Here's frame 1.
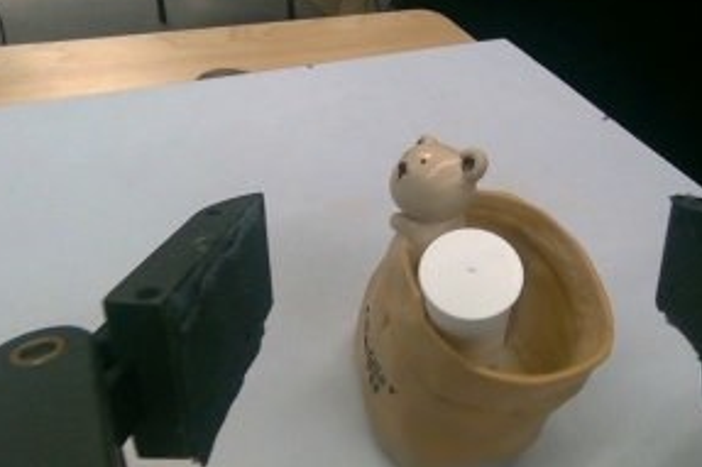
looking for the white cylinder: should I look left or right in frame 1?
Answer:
Right
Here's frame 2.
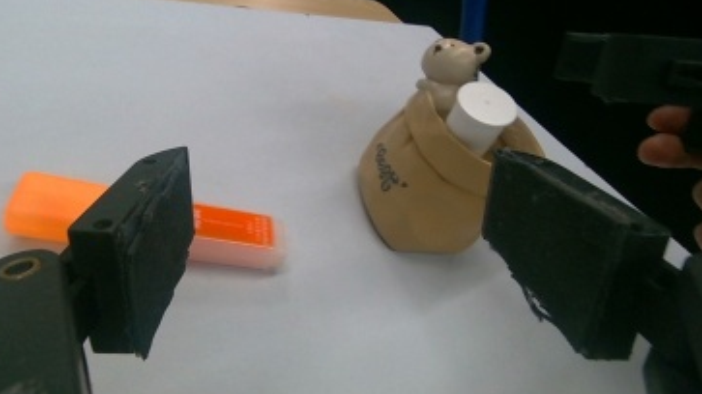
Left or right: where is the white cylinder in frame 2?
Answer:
Right
